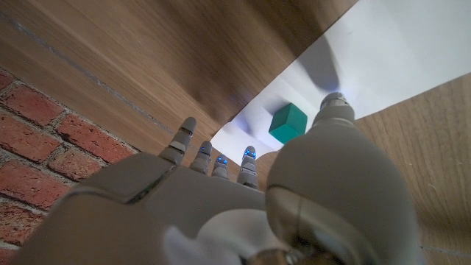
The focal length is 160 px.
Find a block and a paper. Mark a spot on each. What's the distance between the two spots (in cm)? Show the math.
Block: pixel (288, 122), depth ≈ 15.7 cm
Paper: pixel (390, 51), depth ≈ 10.6 cm
Offset across the image ≈ 6.3 cm
Depth offset = 15.7 - 10.6 = 5.1 cm
Straight-line distance = √(offset across the image² + depth offset²) = √(6.3² + 5.1²) = 8.1 cm
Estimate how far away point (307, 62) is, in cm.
13.0
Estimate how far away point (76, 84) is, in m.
0.300
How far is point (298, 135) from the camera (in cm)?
16.0
